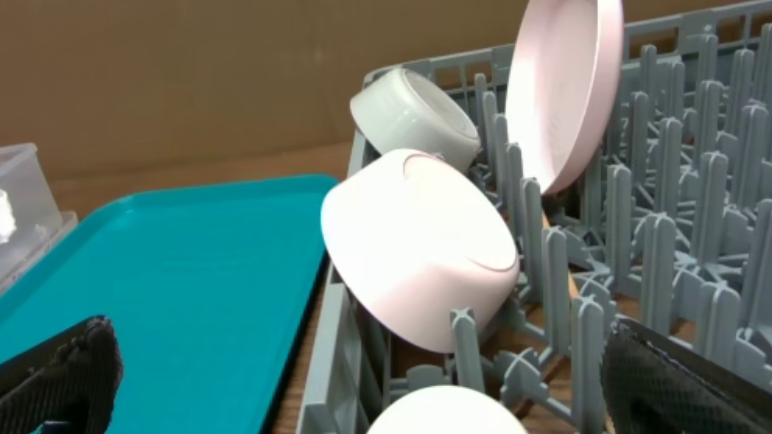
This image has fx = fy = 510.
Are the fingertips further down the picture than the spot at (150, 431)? no
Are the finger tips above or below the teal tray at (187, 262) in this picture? below
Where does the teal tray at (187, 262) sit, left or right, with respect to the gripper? left
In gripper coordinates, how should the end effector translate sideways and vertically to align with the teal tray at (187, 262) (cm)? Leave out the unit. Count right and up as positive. -16.1, -21.0
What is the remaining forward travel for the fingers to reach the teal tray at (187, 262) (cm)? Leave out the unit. 31.4
